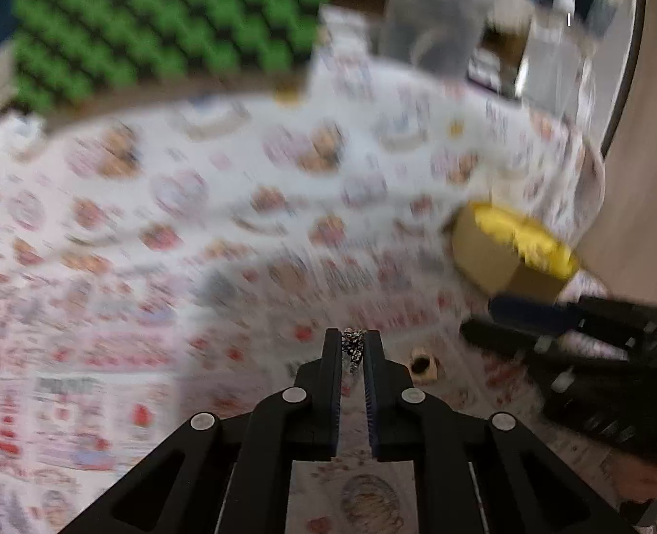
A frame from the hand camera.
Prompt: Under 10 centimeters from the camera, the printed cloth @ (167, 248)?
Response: Nope

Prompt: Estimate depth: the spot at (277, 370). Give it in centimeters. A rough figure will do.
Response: Depth: 16 centimeters.

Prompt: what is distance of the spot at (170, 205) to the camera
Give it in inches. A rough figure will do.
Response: The spot at (170, 205) sits about 7 inches away.

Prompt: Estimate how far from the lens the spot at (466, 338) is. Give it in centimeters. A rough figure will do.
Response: Maybe 15 centimeters.

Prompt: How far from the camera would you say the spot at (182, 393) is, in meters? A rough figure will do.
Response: It's 0.14 meters away.

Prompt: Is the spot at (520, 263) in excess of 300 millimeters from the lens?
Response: Nope

